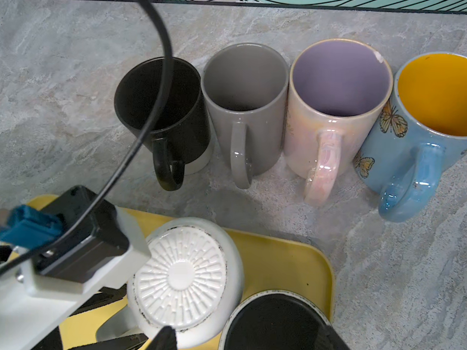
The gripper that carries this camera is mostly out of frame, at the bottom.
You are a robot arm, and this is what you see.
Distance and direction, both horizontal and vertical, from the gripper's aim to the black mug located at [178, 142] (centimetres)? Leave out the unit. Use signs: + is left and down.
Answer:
(6.3, -1.8)
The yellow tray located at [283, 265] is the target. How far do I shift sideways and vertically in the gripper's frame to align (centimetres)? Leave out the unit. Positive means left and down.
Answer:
(-4.5, 9.9)
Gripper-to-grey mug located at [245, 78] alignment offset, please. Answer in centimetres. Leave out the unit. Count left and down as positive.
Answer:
(-0.5, -7.0)
